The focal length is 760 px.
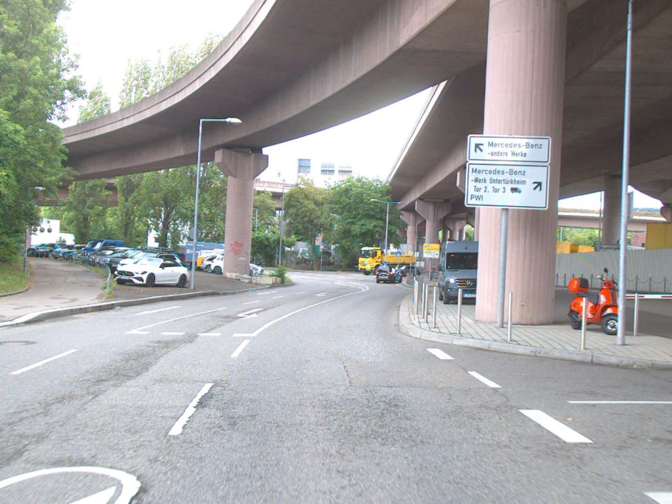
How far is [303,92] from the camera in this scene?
42272 mm

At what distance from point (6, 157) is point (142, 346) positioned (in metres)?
16.1

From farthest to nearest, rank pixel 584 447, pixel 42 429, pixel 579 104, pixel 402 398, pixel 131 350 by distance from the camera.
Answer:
pixel 579 104
pixel 131 350
pixel 402 398
pixel 42 429
pixel 584 447

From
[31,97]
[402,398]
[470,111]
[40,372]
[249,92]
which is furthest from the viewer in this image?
[470,111]

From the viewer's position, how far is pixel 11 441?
6.57 metres

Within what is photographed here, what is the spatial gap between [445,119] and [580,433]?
5361cm

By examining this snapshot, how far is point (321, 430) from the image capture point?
23.7ft

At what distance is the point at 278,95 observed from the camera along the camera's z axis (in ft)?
153

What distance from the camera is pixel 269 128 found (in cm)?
4817

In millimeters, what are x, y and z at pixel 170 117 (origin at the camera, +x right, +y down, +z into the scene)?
(-12621, -9798, 57933)

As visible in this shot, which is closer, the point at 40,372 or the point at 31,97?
the point at 40,372

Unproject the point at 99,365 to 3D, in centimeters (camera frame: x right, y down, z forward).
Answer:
(-355, 162, 1137)

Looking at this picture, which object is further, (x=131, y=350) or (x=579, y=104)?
(x=579, y=104)

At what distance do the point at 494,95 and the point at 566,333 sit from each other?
247 inches

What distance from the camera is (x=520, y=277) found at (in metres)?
19.1

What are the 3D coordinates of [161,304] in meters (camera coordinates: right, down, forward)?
(-6.58, 1.90, 28.72)

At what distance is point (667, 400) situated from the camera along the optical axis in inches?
365

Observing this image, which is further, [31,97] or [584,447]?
[31,97]

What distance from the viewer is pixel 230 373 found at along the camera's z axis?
10.8m

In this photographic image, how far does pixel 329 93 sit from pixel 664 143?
31715mm

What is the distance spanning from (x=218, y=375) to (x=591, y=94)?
30159 millimetres

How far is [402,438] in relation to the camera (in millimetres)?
6840

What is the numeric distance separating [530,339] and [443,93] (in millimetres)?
35893
